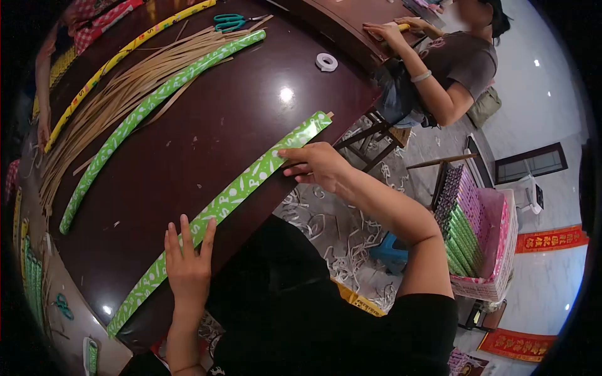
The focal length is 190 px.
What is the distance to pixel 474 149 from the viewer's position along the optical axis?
182.5 cm

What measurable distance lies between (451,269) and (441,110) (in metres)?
0.829

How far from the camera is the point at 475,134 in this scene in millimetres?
2048

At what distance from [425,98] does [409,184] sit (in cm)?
120.0

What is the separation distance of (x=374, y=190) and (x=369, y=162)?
927 millimetres

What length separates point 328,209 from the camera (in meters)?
1.219

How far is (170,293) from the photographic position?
22.9 cm

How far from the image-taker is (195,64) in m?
0.294

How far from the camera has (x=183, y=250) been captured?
244 millimetres

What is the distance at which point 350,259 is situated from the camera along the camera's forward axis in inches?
47.44

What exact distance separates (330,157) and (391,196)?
0.115 m

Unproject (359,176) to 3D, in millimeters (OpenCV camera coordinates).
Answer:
(89, -19, 282)

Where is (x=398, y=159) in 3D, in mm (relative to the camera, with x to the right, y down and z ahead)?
(795, -238, 1417)

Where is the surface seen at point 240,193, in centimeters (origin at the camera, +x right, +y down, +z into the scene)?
(-9.5, 0.7, 29.3)

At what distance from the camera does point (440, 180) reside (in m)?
1.015

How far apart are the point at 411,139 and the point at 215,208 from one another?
5.831ft

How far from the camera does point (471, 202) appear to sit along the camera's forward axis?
2.894 feet

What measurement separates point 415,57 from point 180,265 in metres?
0.677
